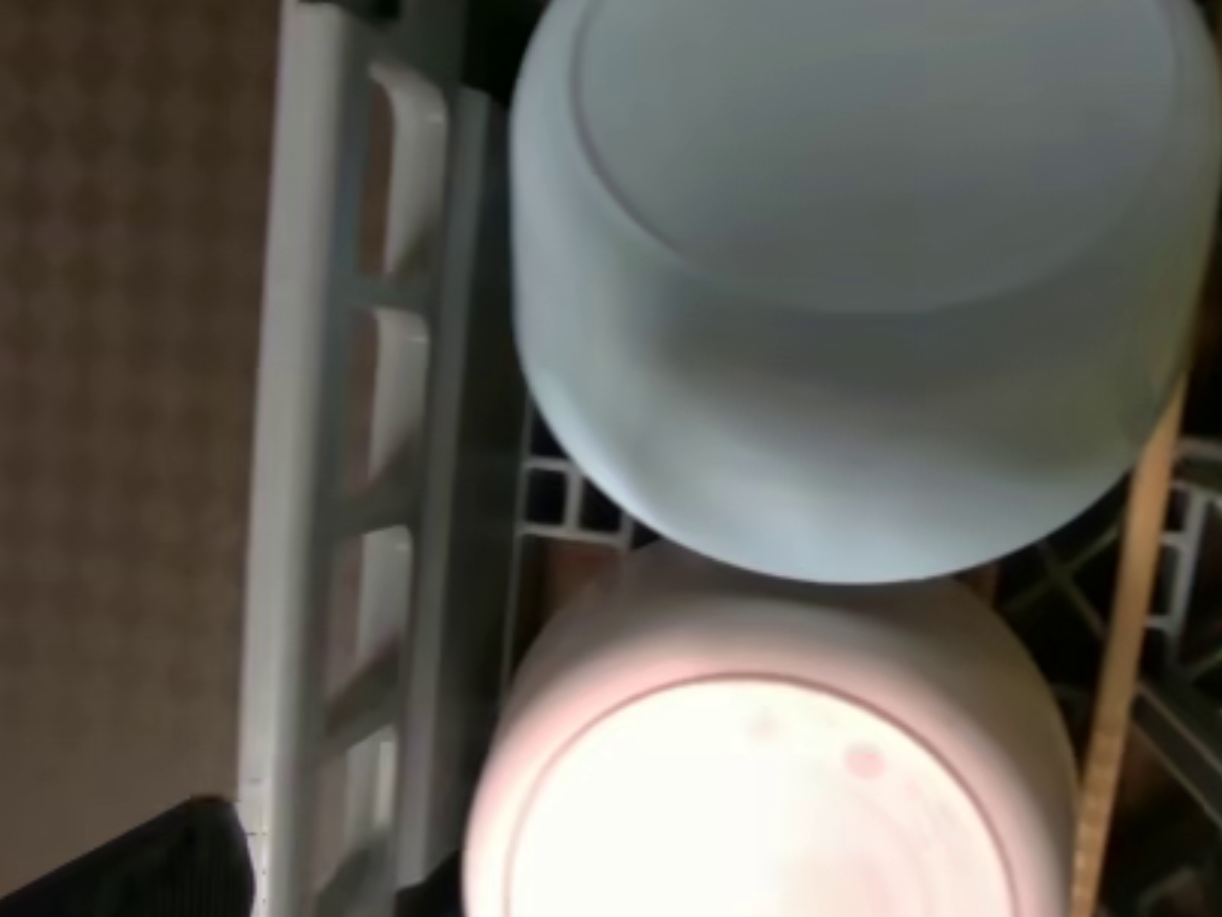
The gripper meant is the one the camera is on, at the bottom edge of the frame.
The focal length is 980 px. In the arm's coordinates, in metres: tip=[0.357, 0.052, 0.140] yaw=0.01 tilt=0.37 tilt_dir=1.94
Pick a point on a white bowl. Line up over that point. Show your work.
White bowl: pixel (770, 828)
Where the gripper would land: (763, 722)
Error right in the image ≈ 0.001 m
Error up in the image ≈ -0.017 m
Image right, in the arm's axes = (cos(yaw), sin(yaw)) = (cos(0.01), sin(0.01)) = (1.000, 0.010)
Image up, in the arm's axes = (-sin(yaw), cos(yaw)) = (-0.010, 1.000)
Move = error right × image right + error up × image up = 0.001 × (1.000, 0.010) + (-0.017) × (-0.010, 1.000) = (0.001, -0.017) m
Target = tip + move = (0.357, 0.052) + (0.001, -0.017) = (0.358, 0.035) m
Length of the move = √(0.001² + (-0.017)²) = 0.017 m
Lined up before moving (within 0.02 m)? 0.017 < 0.02, so yes
